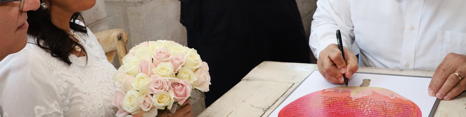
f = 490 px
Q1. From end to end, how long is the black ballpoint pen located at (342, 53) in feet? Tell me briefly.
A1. Somewhere around 0.4 feet.

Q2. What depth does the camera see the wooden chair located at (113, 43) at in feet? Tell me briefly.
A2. Its depth is about 4.7 feet.

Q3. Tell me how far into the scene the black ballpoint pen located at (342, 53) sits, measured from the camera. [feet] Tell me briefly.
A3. Roughly 3.6 feet.

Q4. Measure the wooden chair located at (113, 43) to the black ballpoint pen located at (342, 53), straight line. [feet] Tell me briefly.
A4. Estimated: 2.2 feet.

